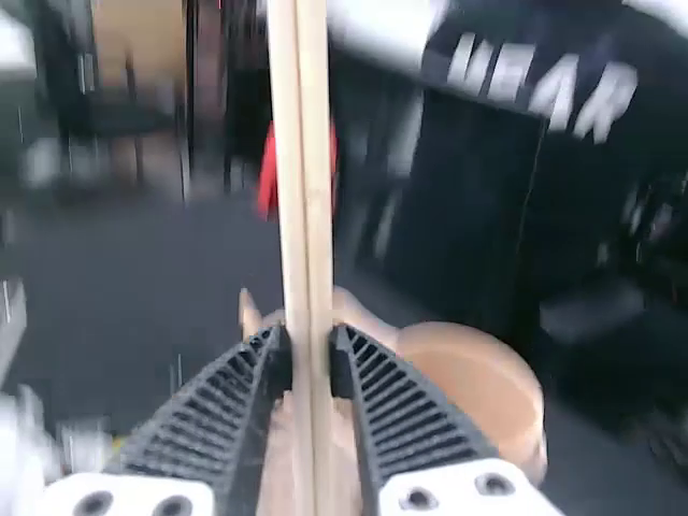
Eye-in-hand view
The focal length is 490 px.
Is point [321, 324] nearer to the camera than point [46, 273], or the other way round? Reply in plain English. I'd say point [321, 324].
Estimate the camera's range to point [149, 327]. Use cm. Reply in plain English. Maybe 44.8 cm.
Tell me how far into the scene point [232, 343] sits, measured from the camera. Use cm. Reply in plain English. The depth is 44.5 cm.
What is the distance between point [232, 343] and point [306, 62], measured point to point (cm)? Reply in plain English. Somewhere around 37.3 cm.
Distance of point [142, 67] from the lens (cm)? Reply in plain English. It's roughly 170.3 cm from the lens.
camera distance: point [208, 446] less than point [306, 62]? Yes.
